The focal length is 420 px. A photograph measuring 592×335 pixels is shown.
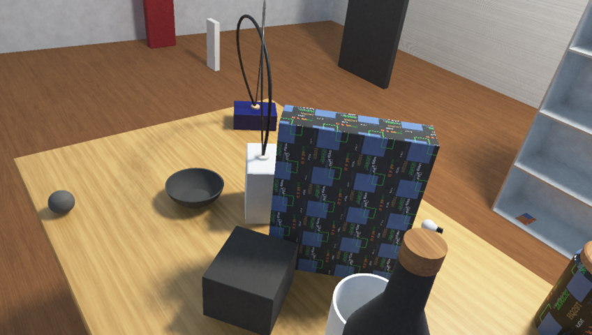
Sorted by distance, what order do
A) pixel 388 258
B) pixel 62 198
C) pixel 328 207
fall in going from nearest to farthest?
1. pixel 328 207
2. pixel 388 258
3. pixel 62 198

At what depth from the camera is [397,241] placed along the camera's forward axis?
1.953 ft

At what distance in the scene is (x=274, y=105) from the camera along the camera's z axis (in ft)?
3.359

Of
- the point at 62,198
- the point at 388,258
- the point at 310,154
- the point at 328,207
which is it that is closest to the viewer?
the point at 310,154

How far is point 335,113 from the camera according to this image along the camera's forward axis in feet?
1.803

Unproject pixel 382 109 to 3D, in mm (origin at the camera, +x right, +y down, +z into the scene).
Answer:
(551, -373, 2672)

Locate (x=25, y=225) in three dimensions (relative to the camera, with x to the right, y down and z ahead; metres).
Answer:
(-0.987, 0.210, 1.526)

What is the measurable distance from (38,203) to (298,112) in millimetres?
495

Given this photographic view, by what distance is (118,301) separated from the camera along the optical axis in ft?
1.876

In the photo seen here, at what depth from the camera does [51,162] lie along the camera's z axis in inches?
32.01

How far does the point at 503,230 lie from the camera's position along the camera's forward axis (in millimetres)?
1782

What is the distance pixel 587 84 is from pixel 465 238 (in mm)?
1309

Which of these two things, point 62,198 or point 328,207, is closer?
point 328,207

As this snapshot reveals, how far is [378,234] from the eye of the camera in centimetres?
59.2

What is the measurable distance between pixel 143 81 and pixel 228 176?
2.074 meters

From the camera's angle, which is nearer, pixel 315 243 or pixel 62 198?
pixel 315 243

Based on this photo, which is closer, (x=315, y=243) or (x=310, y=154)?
(x=310, y=154)

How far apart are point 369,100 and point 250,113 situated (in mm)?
1904

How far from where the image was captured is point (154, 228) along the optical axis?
2.277ft

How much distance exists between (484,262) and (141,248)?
56.4 centimetres

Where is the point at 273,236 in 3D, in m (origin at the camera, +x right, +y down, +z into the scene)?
(-0.033, 0.101, 0.617)

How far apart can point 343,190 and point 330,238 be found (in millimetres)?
88

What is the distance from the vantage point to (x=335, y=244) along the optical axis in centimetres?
61.2
